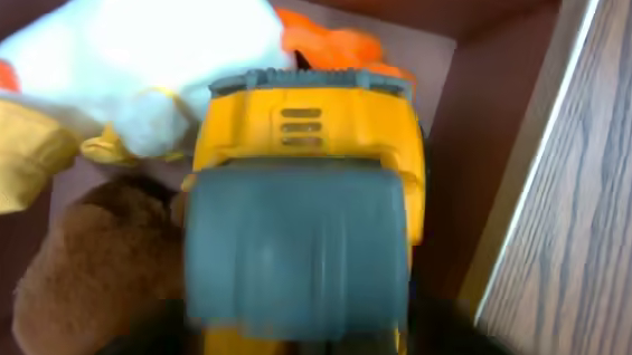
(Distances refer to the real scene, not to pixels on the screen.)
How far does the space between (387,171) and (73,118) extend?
10.7 cm

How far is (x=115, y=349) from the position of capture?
0.204 feet

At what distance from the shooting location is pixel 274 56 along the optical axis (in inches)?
4.45

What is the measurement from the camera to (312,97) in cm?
8.9

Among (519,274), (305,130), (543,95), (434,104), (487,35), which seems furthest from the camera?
(519,274)

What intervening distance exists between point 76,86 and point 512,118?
0.142 meters

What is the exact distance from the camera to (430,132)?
0.181 metres

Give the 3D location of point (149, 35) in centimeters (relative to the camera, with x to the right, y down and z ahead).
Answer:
(-5.0, -4.2, 10.7)

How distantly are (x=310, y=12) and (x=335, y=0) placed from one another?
0.014 m

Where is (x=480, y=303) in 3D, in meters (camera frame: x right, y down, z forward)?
(0.050, 0.039, 0.111)

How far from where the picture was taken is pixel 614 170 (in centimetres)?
18.5

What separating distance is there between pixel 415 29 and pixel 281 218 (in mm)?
140

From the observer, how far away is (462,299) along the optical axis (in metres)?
0.120

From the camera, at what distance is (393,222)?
0.223 ft

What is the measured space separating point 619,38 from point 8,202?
0.842 ft

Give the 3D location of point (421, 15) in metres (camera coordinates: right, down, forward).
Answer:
(0.045, -0.070, 0.156)

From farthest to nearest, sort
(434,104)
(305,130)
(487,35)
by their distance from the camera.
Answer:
(434,104)
(487,35)
(305,130)

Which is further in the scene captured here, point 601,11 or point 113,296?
point 601,11

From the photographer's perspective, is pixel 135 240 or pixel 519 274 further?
pixel 519 274

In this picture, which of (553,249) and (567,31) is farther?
(553,249)

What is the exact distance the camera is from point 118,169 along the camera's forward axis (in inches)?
7.33

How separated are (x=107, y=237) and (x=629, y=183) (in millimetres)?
242

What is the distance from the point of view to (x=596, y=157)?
18.4 cm
